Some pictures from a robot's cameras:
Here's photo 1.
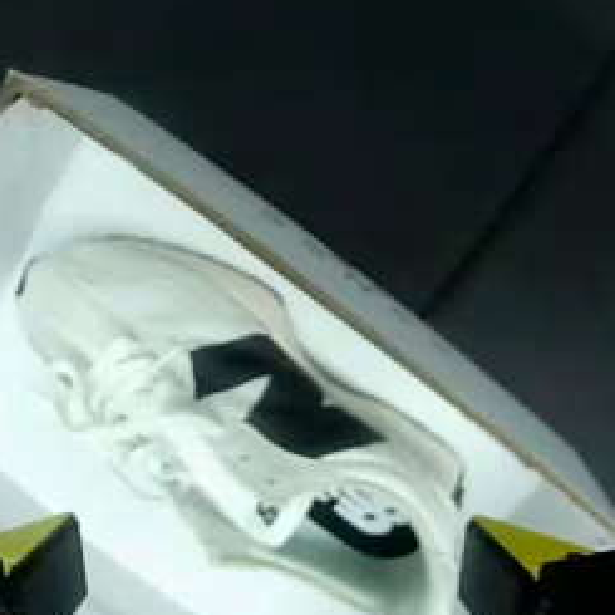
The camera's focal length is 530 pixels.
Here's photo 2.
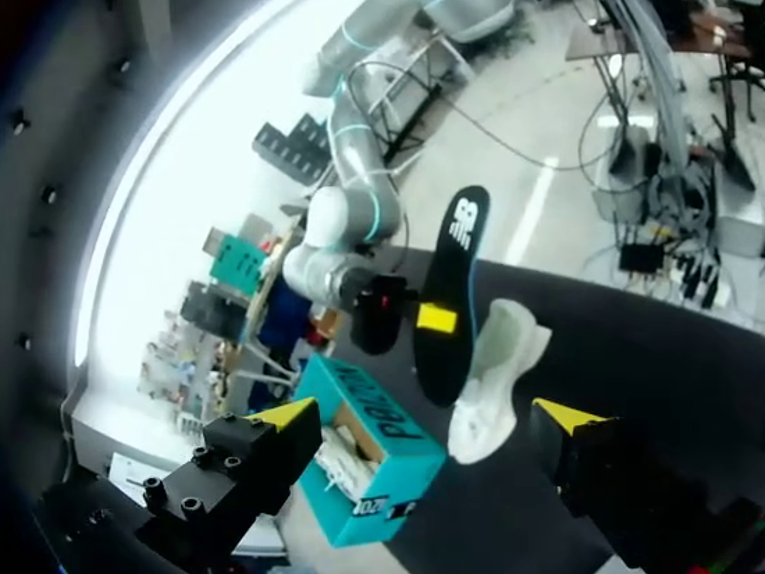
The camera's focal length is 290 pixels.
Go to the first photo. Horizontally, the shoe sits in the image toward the left.
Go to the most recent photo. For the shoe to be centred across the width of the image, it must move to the left.
